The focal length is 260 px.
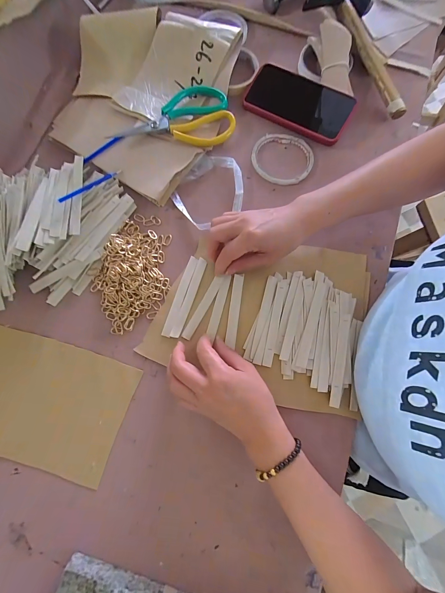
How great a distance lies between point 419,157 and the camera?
1.007ft

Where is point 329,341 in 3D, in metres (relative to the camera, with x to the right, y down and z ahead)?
(0.140, 0.058, 0.342)

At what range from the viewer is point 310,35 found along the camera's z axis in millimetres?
435

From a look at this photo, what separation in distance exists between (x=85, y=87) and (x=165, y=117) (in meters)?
0.142

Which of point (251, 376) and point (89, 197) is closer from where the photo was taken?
point (251, 376)

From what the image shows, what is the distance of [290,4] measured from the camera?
462 mm

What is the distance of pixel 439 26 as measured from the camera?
45.6cm

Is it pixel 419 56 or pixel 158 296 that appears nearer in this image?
pixel 158 296

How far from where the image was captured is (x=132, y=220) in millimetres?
391

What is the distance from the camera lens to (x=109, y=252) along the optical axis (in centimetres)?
36.4

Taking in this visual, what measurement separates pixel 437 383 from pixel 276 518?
0.826 feet

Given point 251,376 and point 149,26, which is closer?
point 251,376

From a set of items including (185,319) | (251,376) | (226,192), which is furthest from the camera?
(226,192)

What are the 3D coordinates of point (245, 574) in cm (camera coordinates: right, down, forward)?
(2.6, 31.7, 29.8)

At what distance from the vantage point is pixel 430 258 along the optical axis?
23.7cm

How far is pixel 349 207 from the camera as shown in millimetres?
324

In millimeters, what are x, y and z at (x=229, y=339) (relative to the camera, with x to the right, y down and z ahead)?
(9, 57, 347)

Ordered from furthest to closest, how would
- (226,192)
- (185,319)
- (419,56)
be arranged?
(419,56) → (226,192) → (185,319)

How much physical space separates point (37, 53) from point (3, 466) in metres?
0.602

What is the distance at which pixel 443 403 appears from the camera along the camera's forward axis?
188mm

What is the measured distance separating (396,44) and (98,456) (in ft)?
2.551

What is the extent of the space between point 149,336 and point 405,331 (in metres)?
0.291

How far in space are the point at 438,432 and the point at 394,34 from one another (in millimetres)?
619
